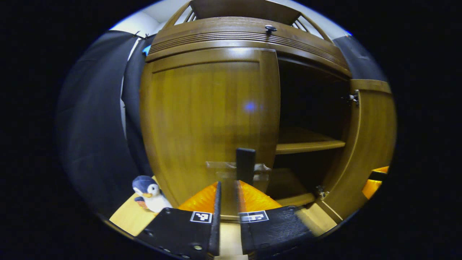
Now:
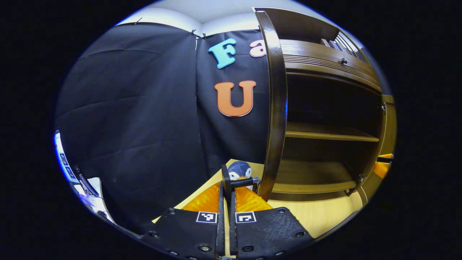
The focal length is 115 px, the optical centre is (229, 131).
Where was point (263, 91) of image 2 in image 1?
hidden
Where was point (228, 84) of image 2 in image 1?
hidden
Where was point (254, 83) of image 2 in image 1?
hidden
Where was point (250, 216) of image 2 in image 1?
on the gripper
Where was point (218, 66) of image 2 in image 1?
hidden
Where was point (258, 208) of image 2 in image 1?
on the gripper
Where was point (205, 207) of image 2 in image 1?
on the gripper
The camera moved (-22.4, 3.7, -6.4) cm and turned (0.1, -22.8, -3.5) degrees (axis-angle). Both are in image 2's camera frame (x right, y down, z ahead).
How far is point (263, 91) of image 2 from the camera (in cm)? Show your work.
Same point in image 1: hidden, so can't triangulate
Depth ≈ 75.1 cm
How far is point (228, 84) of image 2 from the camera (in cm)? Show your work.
Same point in image 1: hidden, so can't triangulate
Depth ≈ 81.4 cm
